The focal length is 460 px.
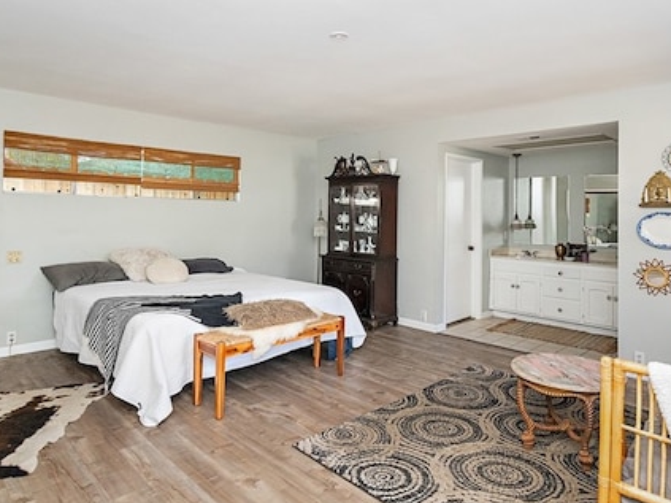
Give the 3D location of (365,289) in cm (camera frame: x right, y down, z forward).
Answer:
(37, 43, 548)

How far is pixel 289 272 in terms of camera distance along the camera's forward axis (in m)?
6.55

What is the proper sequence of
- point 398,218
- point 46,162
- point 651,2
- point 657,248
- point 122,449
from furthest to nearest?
point 398,218 > point 46,162 > point 657,248 > point 122,449 > point 651,2

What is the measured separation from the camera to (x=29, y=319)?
180 inches

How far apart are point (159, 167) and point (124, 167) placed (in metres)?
0.36

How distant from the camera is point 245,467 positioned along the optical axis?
8.33 ft

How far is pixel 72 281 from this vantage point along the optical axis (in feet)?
14.3

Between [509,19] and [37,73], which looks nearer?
[509,19]

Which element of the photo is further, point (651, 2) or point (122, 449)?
point (122, 449)

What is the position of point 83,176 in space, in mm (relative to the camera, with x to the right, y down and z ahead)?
(-2526, -767, 4776)

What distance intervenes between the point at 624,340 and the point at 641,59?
2292mm

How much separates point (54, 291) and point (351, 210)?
10.6 feet

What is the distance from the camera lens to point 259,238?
20.2 ft

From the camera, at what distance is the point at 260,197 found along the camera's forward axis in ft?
20.1

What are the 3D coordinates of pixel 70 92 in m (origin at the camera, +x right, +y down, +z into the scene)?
(-2.41, -1.47, 4.29)

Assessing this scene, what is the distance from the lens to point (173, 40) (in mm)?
2884

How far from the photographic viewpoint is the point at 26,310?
14.9 feet

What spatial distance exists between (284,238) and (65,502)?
4.40 metres

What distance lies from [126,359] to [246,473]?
1207mm

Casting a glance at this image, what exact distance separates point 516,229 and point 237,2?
16.8ft

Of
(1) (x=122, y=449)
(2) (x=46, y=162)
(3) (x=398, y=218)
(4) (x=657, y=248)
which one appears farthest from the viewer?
(3) (x=398, y=218)

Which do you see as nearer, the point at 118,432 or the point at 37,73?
the point at 118,432

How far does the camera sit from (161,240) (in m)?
5.31
